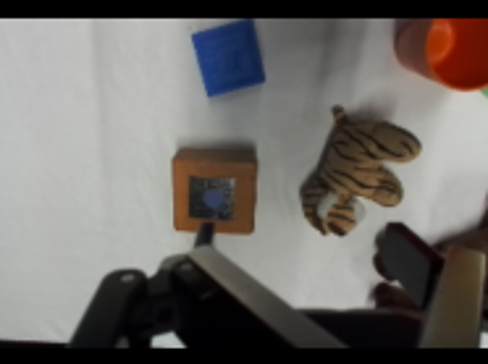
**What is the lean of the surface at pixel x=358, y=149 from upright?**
~47 degrees.

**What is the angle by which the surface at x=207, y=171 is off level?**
~1 degree.

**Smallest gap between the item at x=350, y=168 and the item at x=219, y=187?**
~5 centimetres.

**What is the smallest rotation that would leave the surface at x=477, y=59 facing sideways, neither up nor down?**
~12 degrees.

